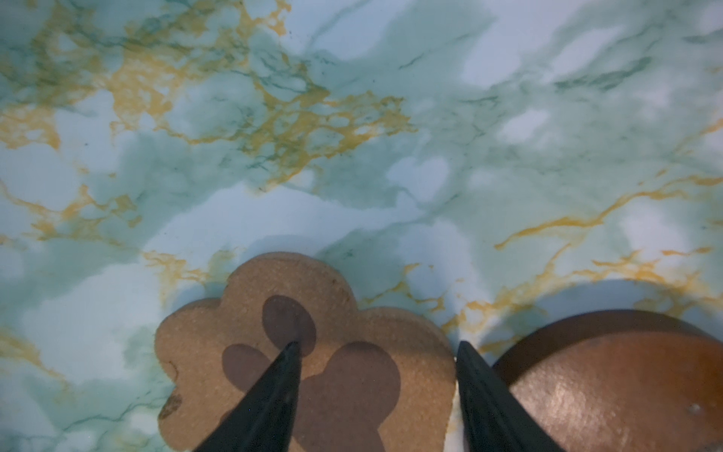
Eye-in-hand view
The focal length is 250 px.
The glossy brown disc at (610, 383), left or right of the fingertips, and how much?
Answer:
8cm right, roughly.
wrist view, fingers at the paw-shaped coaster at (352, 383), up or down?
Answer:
Camera frame says down.
